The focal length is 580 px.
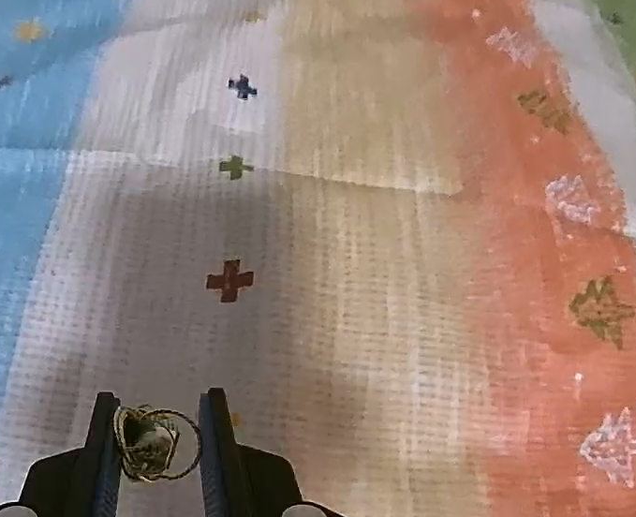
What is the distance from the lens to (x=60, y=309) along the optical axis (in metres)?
0.22

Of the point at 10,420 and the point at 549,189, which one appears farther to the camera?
the point at 549,189

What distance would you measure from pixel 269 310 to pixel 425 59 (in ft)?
0.66

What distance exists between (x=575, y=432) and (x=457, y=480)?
0.219ft

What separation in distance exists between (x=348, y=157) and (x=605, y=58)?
274mm

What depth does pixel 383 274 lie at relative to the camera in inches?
10.02

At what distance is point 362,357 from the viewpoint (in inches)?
9.19

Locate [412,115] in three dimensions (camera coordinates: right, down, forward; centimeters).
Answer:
(5.5, -7.8, 31.2)

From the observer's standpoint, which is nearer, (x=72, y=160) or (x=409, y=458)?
(x=409, y=458)

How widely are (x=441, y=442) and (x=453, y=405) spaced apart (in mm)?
17

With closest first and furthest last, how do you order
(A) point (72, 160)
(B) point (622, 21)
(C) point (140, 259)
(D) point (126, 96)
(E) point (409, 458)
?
(E) point (409, 458) → (C) point (140, 259) → (A) point (72, 160) → (D) point (126, 96) → (B) point (622, 21)

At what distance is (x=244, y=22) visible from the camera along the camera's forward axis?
328 millimetres

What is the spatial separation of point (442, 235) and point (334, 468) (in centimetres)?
12.2

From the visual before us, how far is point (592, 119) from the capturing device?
0.35 metres

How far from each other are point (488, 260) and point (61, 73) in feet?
0.81

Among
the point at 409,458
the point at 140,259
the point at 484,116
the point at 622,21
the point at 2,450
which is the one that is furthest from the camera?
the point at 622,21

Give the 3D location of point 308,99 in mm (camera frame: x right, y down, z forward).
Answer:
(-3, -85, 303)

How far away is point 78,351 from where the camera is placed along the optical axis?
0.21m

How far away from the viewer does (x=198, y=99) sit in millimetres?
288

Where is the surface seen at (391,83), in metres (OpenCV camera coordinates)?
(0.046, -0.100, 0.323)

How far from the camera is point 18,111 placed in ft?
0.88

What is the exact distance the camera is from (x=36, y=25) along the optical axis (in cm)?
31.2

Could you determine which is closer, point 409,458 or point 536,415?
point 409,458
